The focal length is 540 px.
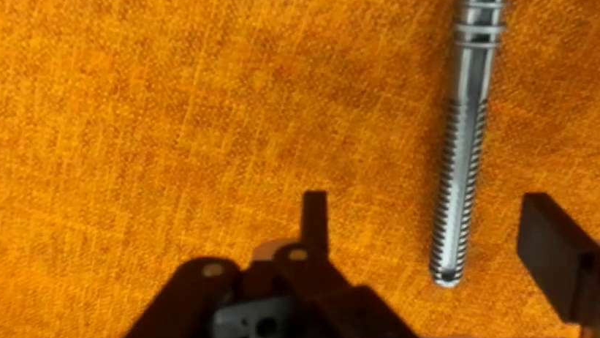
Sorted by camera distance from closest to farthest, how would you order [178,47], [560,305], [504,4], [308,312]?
[308,312]
[560,305]
[504,4]
[178,47]

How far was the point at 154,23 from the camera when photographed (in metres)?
0.188

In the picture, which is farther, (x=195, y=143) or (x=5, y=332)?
(x=5, y=332)

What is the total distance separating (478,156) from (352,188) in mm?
49

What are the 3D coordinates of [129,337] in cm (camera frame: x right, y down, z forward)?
(-3.0, 3.0, 9.7)

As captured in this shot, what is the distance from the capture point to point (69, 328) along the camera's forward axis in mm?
246

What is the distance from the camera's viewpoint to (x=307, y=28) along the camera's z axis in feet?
0.611

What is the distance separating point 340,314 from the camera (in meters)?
0.094

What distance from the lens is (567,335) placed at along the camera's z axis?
0.229 meters

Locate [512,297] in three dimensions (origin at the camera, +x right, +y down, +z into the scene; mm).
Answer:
(90, 54, 224)

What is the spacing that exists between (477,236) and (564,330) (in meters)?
0.063

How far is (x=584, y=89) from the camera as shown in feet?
0.608

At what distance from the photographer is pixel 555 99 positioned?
0.616 ft

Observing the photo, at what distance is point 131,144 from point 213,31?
0.055 meters

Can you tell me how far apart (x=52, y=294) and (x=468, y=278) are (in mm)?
177

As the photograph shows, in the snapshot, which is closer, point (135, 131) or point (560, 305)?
point (560, 305)

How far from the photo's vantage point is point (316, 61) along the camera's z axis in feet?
0.625

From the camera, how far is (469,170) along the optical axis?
194 millimetres

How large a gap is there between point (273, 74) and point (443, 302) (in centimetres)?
12.1

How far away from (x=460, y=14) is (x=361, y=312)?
11.8cm

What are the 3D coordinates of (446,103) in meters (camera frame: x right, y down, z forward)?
(0.054, -0.024, 0.193)

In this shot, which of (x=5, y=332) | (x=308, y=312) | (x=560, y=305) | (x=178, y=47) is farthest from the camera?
(x=5, y=332)

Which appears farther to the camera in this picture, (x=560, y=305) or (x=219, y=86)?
(x=219, y=86)
